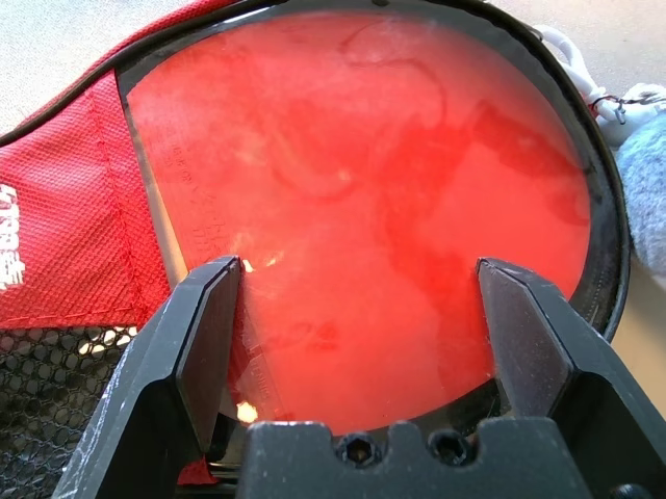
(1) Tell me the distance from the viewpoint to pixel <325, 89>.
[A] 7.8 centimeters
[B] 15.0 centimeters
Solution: B
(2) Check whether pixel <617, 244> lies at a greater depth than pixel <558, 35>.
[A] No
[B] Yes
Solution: A
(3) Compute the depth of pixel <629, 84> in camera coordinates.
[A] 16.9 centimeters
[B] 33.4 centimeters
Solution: A
